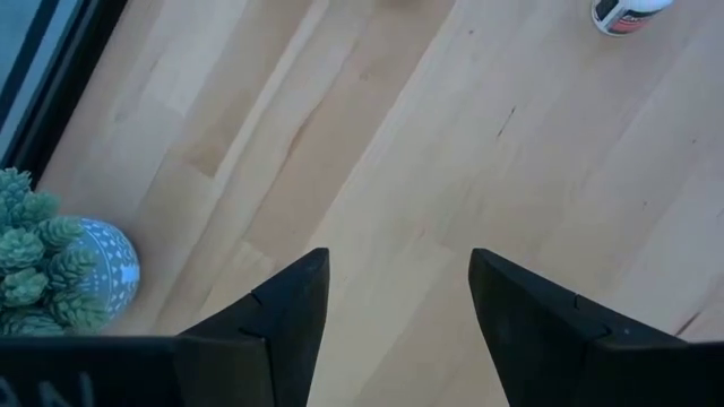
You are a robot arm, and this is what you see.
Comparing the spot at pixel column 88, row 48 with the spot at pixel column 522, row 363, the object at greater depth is the spot at pixel column 88, row 48.
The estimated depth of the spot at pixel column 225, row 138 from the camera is 11.4 inches.
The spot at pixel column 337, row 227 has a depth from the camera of 10.8 inches.
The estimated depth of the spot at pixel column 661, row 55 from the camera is 9.1 inches.
